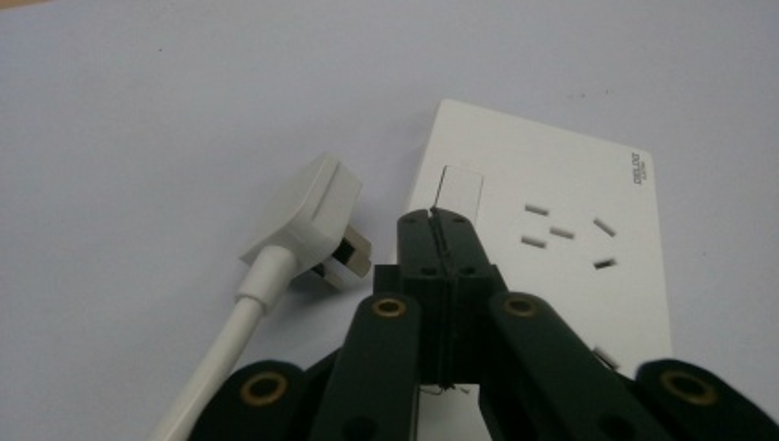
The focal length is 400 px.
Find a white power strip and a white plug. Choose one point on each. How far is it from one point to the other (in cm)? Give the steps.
White power strip: at (550, 188), depth ≈ 13.9 cm
White plug: at (304, 234), depth ≈ 11.0 cm
Gap across the image ≈ 8.1 cm
Depth gap = 13.9 − 11.0 = 2.9 cm
Distance = √(gap across the image² + depth gap²) = √(8.1² + 2.9²) = 8.6 cm
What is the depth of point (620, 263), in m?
0.127
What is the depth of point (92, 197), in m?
0.150
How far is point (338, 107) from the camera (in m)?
0.184
